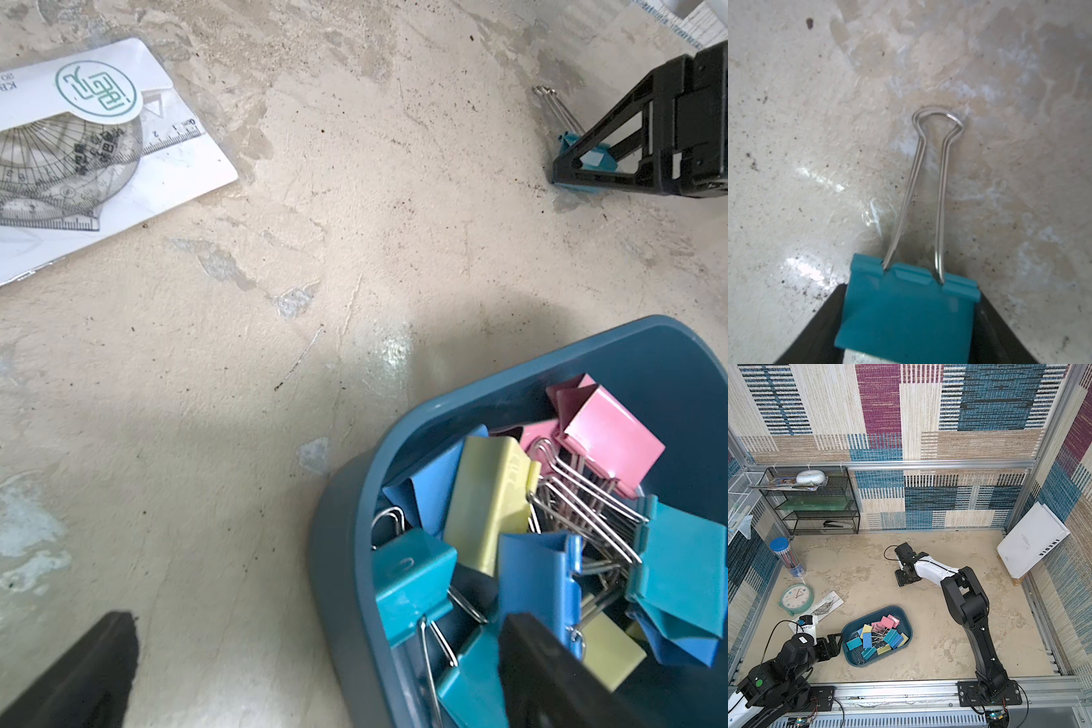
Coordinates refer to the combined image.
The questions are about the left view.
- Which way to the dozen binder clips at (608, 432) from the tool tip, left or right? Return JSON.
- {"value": "right"}
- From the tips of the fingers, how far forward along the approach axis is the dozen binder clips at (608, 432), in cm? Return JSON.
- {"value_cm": 11.9}
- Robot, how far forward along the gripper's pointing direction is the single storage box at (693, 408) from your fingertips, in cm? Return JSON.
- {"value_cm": 13.9}
